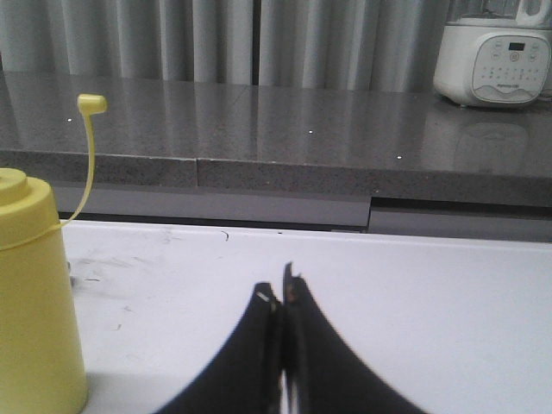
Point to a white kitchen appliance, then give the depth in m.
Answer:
(492, 56), 0.843 m

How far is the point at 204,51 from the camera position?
1.104 meters

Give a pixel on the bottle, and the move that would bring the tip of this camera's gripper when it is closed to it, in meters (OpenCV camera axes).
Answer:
(34, 302), offset (-0.141, 0.029, 0.131)

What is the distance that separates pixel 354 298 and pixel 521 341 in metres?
0.154

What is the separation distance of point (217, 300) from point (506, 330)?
28.0cm

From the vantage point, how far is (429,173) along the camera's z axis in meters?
0.530

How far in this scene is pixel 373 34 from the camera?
108.8cm

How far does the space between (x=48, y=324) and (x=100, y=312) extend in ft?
0.489

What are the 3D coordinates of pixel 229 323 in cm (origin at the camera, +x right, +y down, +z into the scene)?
(-4.1, 11.8, 39.8)

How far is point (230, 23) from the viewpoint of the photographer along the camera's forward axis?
108.6 cm

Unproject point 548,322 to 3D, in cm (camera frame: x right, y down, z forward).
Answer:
(27.1, 12.3, 42.2)

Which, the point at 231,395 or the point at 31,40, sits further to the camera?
the point at 31,40

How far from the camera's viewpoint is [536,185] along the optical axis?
529 millimetres

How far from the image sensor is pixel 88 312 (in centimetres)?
40.2

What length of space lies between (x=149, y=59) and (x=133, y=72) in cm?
5.6

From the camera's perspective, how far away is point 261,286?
10.9 centimetres

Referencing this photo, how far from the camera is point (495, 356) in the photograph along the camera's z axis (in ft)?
1.230

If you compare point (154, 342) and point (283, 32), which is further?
point (283, 32)
